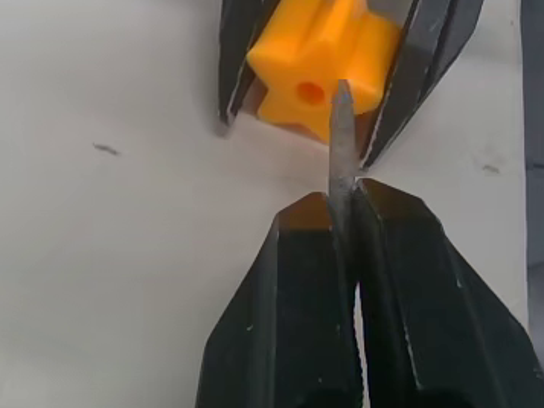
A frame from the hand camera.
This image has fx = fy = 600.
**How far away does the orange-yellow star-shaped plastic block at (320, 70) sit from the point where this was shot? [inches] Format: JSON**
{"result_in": 5.3}

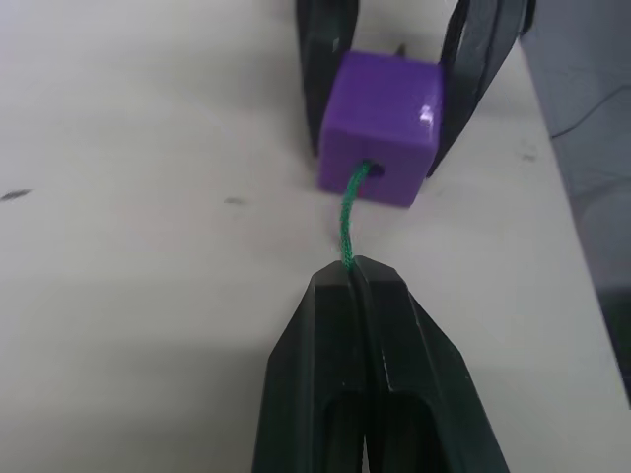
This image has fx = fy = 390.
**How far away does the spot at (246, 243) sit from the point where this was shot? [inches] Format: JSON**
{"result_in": 4.3}

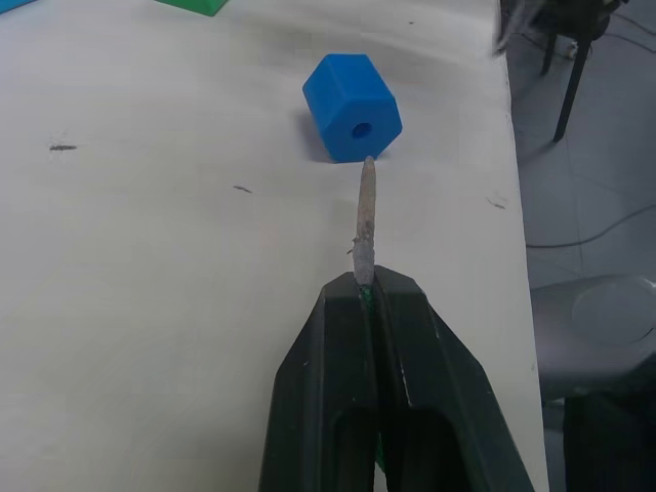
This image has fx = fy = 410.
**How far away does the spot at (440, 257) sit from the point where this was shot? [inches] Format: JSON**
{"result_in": 5.5}

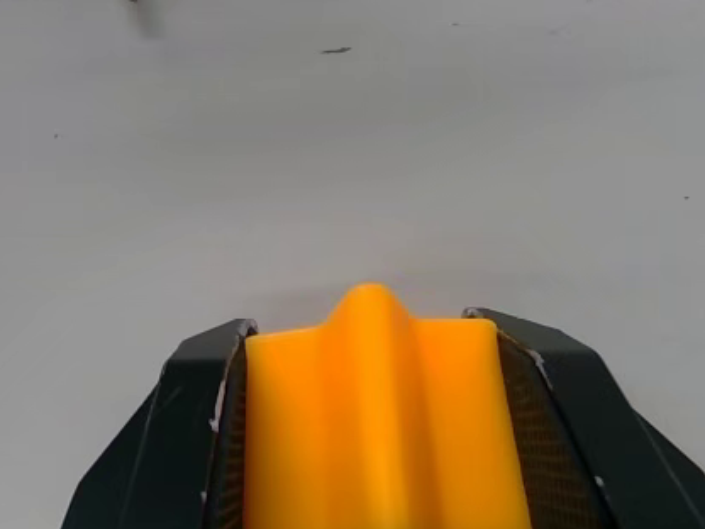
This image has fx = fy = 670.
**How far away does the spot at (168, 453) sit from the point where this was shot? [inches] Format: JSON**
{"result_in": 2.5}

